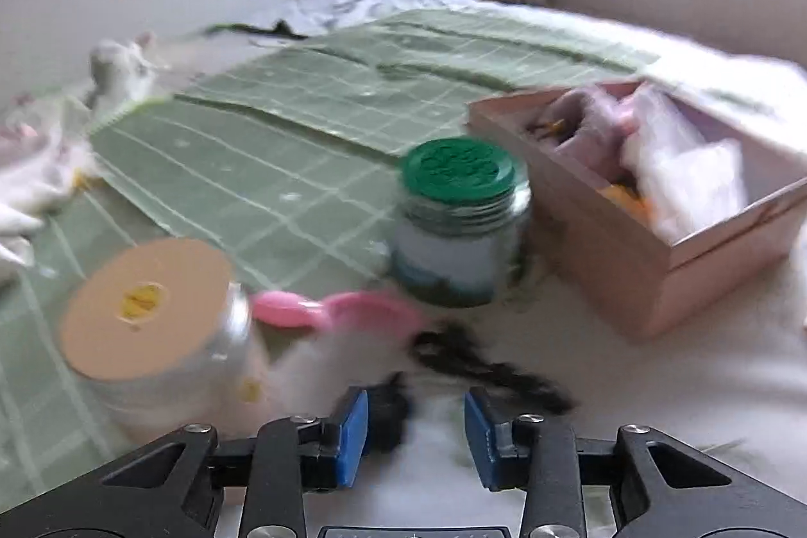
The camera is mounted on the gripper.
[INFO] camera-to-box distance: 22.6 centimeters.
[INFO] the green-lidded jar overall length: 9.8 centimeters.
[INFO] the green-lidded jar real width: 6.8 centimeters.
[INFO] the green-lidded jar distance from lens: 23.7 centimeters.
